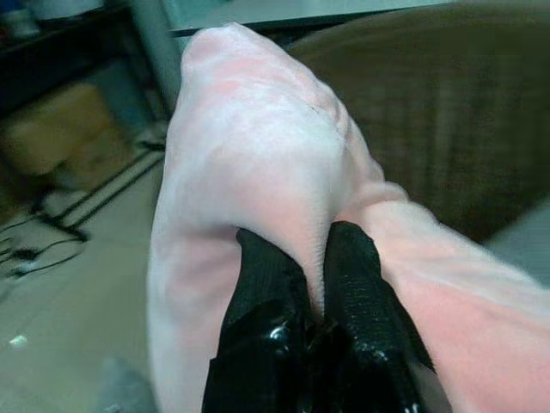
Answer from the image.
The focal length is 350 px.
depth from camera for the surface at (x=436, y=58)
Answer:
About 0.510 m from the camera.
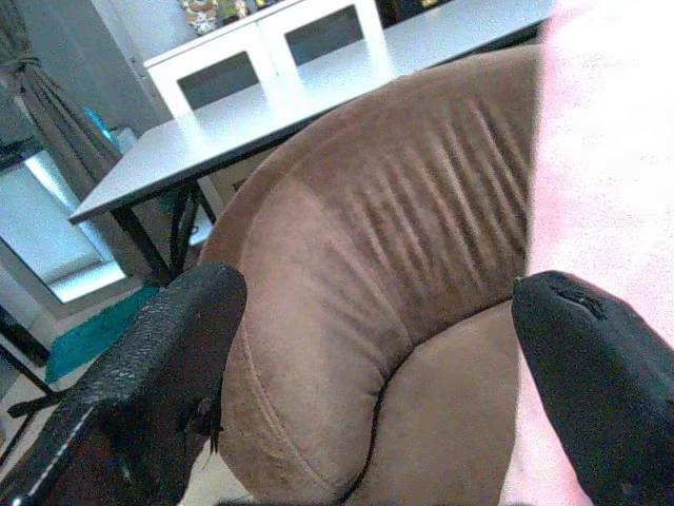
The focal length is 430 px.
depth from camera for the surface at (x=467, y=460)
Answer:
About 0.508 m from the camera.
